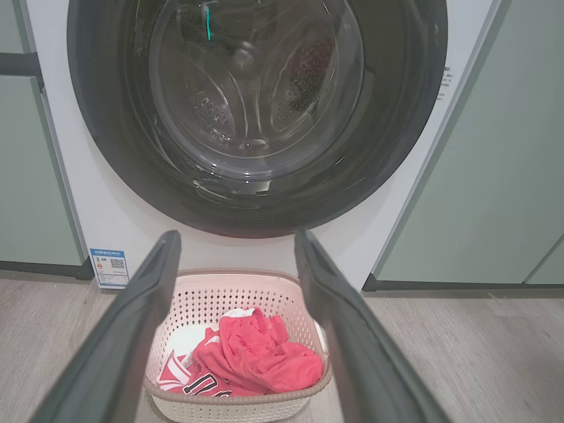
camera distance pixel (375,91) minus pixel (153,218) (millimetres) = -88
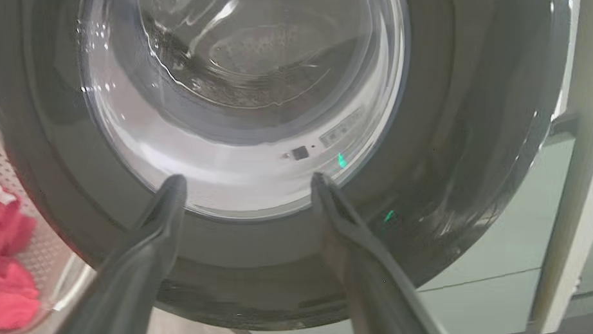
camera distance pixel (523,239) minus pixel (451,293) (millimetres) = -161
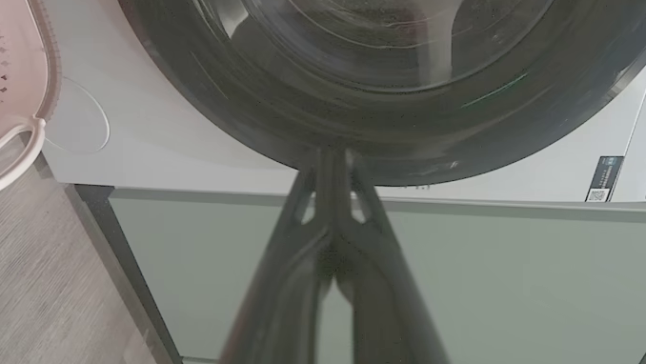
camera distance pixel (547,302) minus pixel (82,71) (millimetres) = 147
